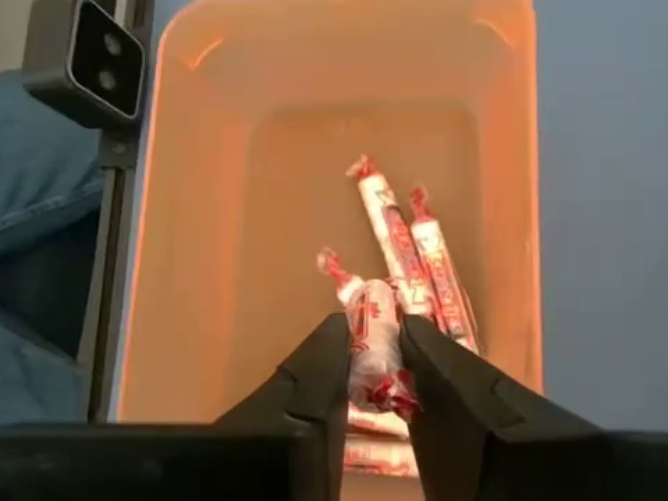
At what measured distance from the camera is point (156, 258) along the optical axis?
15.4 centimetres

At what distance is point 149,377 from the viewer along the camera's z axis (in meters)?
0.151

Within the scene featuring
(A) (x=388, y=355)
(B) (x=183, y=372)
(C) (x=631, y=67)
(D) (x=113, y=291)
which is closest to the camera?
(A) (x=388, y=355)

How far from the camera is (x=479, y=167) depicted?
19.5 cm

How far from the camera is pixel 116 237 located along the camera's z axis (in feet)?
0.753

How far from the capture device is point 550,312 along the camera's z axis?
0.598 ft

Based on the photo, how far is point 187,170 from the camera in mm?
173

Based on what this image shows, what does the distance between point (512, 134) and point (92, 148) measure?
0.455m

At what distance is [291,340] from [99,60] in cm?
15.3

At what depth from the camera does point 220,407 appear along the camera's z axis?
195 mm

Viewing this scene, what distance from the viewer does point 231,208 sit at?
0.683 feet

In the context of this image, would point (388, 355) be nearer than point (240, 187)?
Yes

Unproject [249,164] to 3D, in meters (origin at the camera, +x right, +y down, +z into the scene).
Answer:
(-0.040, -0.041, 0.217)

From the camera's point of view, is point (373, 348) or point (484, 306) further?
point (484, 306)

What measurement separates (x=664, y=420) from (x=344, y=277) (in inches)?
5.23

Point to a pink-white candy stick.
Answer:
(372,309)

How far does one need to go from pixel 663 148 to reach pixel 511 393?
0.172m

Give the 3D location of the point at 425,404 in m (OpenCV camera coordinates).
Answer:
(0.017, 0.029, 0.084)
